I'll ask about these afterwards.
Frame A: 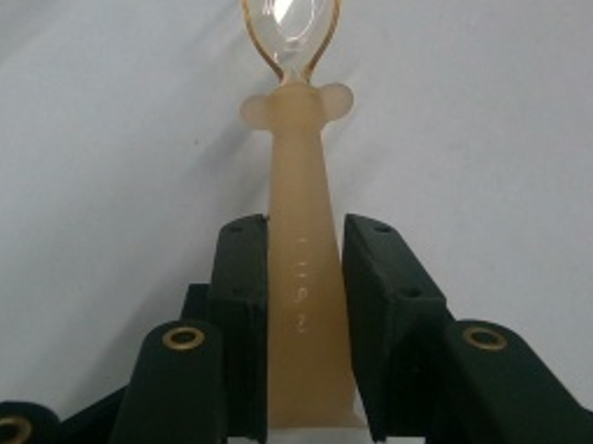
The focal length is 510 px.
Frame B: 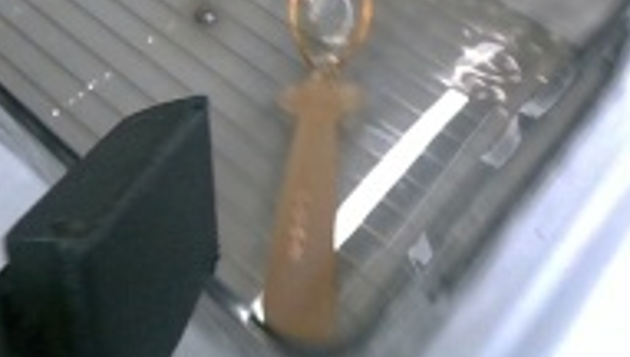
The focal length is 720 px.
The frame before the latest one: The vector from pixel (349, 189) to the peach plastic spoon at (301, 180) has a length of 5.8 cm.
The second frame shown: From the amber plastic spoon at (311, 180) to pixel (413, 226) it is 3.4 cm.
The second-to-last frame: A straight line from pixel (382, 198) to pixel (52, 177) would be 9.3 cm long.
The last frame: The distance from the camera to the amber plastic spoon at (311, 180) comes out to 22.2 cm.
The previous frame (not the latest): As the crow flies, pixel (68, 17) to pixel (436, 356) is 15.6 cm.
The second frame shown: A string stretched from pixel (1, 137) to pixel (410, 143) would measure 12.8 cm.
